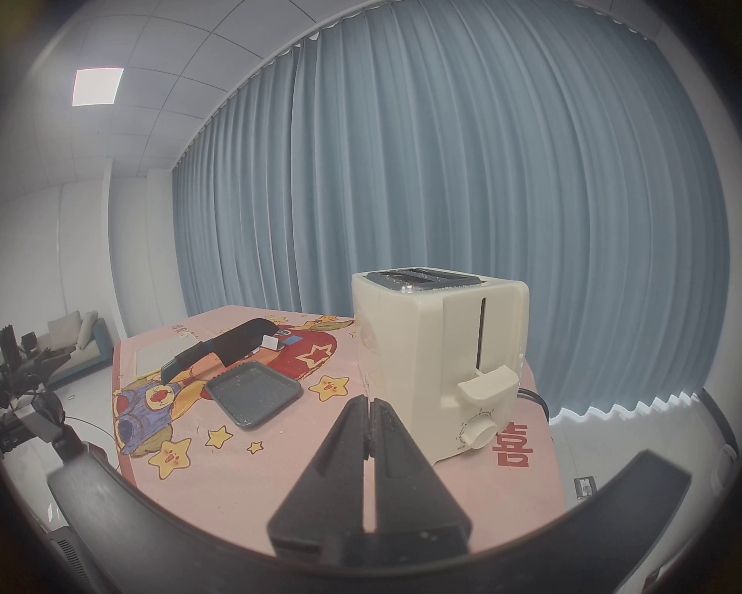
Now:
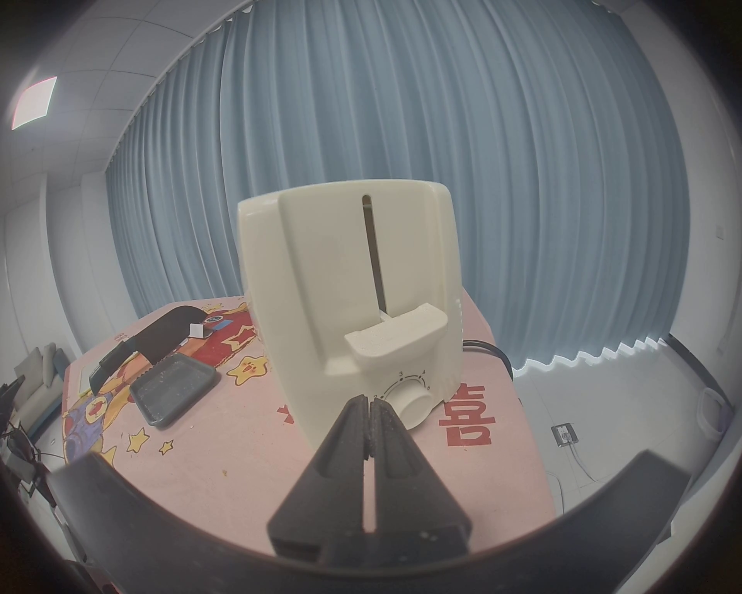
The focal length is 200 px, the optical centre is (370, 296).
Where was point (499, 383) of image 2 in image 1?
[538, 424]
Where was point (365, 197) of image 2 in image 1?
[483, 299]
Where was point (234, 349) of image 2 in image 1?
[311, 367]
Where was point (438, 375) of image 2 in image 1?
[500, 413]
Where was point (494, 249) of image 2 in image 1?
[543, 294]
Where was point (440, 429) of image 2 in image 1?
[493, 453]
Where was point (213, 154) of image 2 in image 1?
[282, 175]
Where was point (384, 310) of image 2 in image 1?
[478, 368]
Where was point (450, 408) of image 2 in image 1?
[501, 439]
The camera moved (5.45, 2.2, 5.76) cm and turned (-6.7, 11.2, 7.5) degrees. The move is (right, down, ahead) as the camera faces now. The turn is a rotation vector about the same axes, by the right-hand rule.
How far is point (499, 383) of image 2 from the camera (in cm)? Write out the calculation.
In image 1: (538, 424)
Lens distortion: too large to triangulate
Depth ≈ 15.2 cm
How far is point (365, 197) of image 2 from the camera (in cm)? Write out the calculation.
In image 1: (483, 299)
Lens distortion: too large to triangulate
Depth ≈ 8.7 cm
